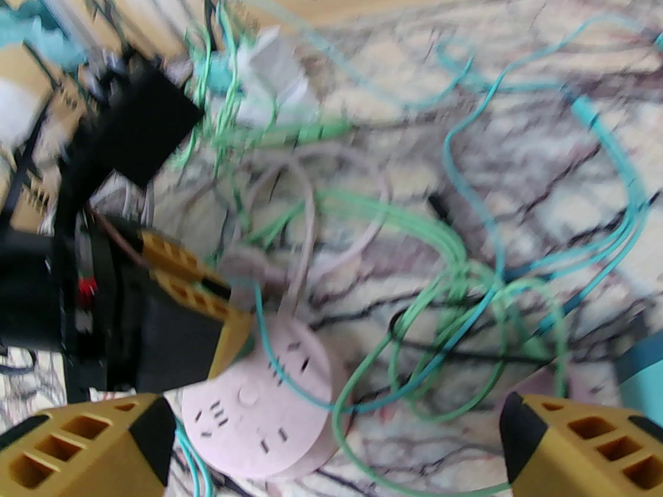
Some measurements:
Scanning the photo from right to left, which object comes up first: the socket @ (248, 424) or the plug @ (652, 372)?
The plug.
After a quarter turn clockwise, is the plug @ (652, 372) below or above the socket @ (248, 424)?
Below.
